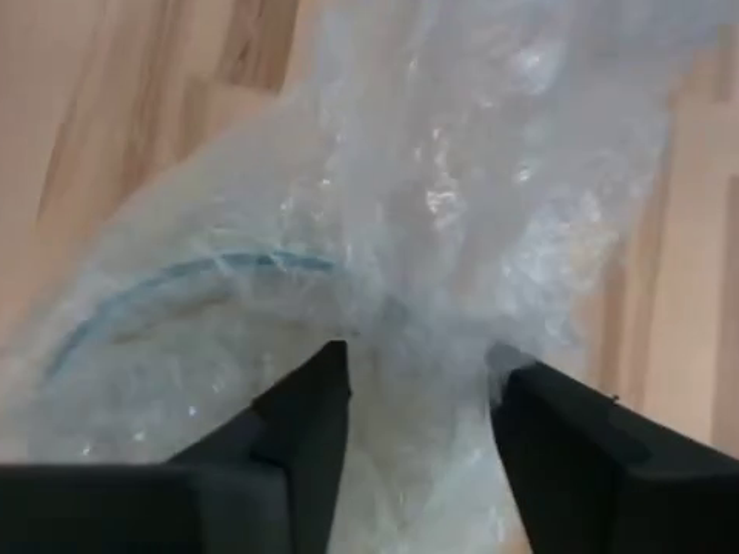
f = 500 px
My fingers vs the fragile mug at <173, 333>: how far apart, left to right in centimetres?
9.2 cm to the left
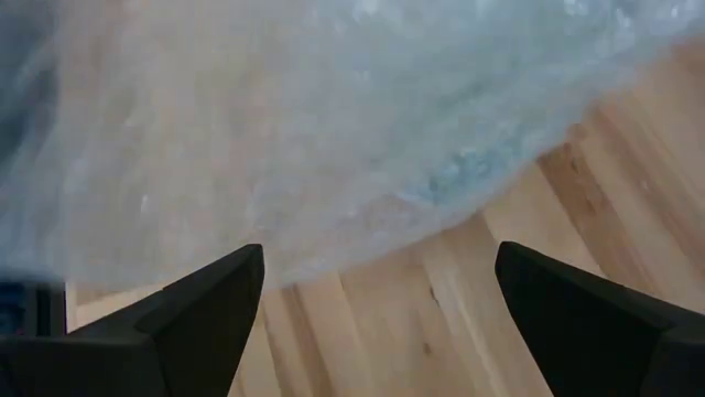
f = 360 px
My fingers vs the wrap at <332, 122>: how far apart, left to right in centimetres?
2.4 cm to the left
